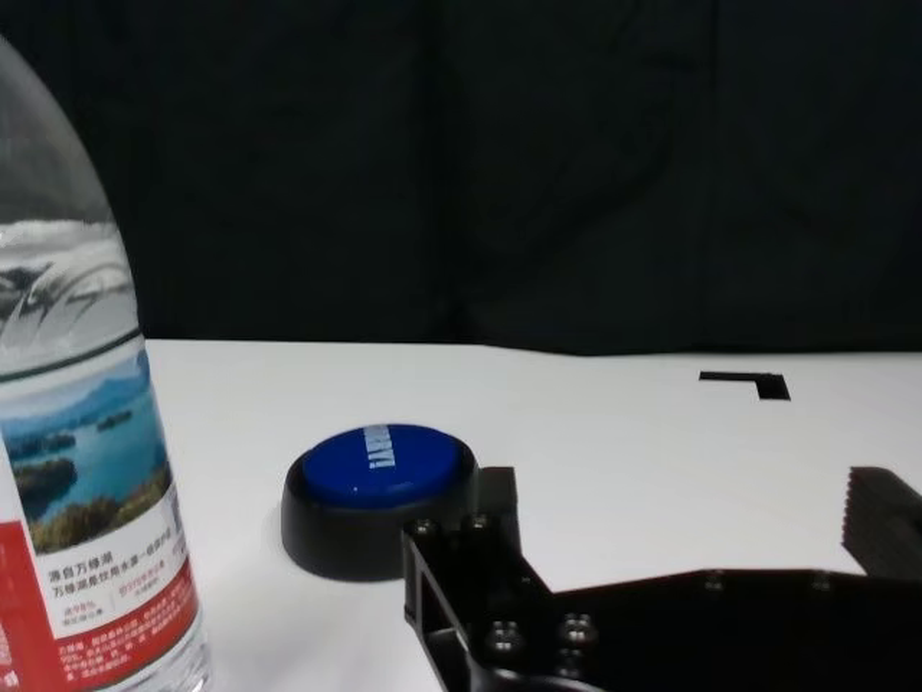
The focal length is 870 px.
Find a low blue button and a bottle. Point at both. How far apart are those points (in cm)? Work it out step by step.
Low blue button: pixel (376, 467), depth ≈ 34.5 cm
Bottle: pixel (101, 613), depth ≈ 23.0 cm
Difference across the image ≈ 6.3 cm
Depth difference = 34.5 - 23.0 = 11.5 cm
Straight-line distance = sqrt(difference across the image^2 + depth difference^2) = sqrt(6.3^2 + 11.5^2) = 13.1 cm
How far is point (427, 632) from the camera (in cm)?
14.9
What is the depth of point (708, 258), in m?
0.524
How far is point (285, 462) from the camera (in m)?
0.443
